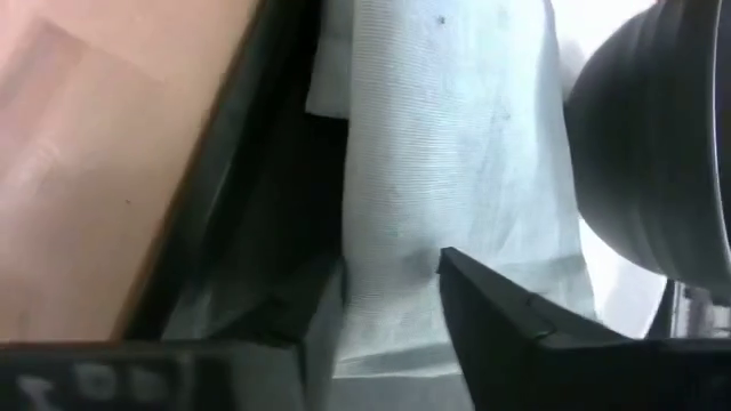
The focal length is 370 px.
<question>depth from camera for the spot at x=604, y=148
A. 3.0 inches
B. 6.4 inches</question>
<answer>B</answer>
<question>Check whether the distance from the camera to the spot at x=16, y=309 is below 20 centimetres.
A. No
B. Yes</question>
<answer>B</answer>
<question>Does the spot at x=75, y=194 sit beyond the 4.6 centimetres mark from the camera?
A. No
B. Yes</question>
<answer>B</answer>
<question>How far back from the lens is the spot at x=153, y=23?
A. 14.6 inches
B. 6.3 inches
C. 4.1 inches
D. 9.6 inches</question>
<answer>C</answer>
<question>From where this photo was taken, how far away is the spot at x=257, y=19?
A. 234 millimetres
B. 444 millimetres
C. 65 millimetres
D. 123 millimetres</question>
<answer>D</answer>
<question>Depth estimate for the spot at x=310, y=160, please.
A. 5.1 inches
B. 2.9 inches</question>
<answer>A</answer>
